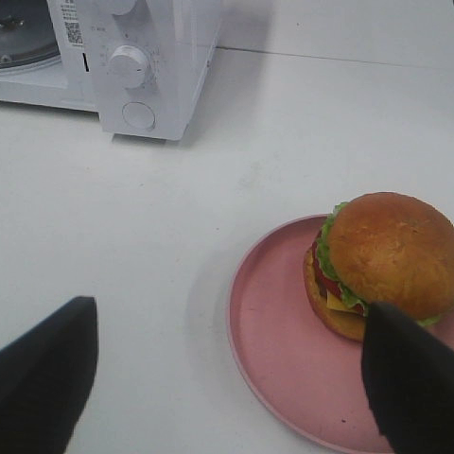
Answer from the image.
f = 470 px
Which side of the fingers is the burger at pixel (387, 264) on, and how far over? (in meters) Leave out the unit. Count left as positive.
-0.103

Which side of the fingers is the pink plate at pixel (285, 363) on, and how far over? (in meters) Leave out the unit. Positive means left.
-0.042

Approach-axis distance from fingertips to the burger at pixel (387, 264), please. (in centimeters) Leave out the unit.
17.4

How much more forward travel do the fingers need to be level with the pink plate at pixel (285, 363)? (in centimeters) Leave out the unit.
19.4

